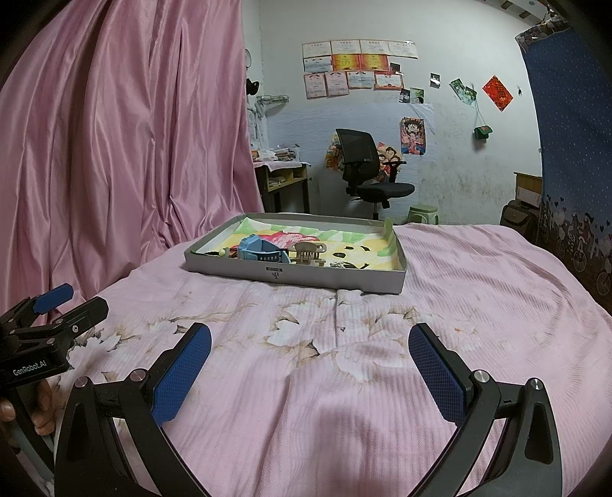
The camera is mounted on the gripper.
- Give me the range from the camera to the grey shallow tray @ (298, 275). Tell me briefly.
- The grey shallow tray @ (298, 275) sits 12.6 inches from the camera.
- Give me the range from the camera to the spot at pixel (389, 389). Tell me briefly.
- The spot at pixel (389, 389) sits 5.9 inches from the camera.
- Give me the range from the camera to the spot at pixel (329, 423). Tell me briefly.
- The spot at pixel (329, 423) sits 5.0 inches from the camera.
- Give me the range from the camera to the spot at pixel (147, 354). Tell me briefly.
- The spot at pixel (147, 354) sits 6.3 inches from the camera.
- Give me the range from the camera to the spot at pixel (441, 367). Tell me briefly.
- The spot at pixel (441, 367) sits 2.8 inches from the camera.
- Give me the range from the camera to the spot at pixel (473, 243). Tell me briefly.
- The spot at pixel (473, 243) sits 17.4 inches from the camera.
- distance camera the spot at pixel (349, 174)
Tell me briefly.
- Measured from the camera, the spot at pixel (349, 174) is 68.5 inches away.
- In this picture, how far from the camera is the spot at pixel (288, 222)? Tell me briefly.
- The depth of the spot at pixel (288, 222) is 22.0 inches.
